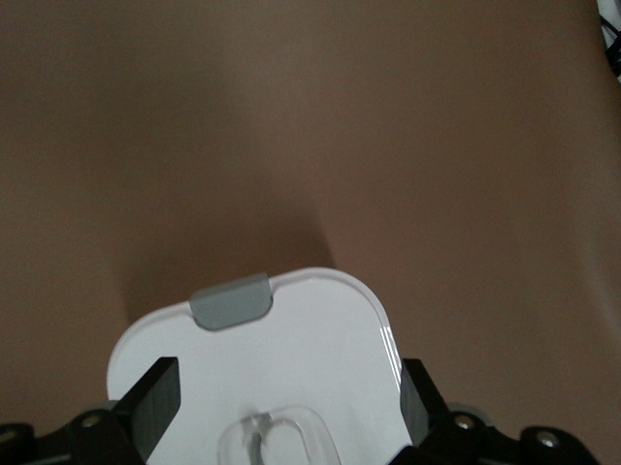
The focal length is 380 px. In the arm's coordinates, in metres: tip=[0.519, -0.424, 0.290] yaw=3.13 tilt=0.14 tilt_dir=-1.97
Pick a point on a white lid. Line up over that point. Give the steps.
White lid: at (322, 356)
Where the gripper would land: (292, 321)
Error right in the image ≈ 0.023 m
Error up in the image ≈ -0.029 m
Image right, in the arm's axes = (cos(yaw), sin(yaw)) = (cos(3.13), sin(3.13)) = (-1.000, 0.012)
Image up, in the arm's axes = (-sin(yaw), cos(yaw)) = (-0.012, -1.000)
Move = error right × image right + error up × image up = 0.023 × (-1.000, 0.012) + (-0.029) × (-0.012, -1.000) = (-0.023, 0.029) m
New position = tip + move = (0.519, -0.424) + (-0.023, 0.029) = (0.496, -0.395) m
Length of the move = √((-0.023)² + 0.029²) = 0.037 m
Lined up before the move (within 0.02 m)? 0.037 ≥ 0.02, so no
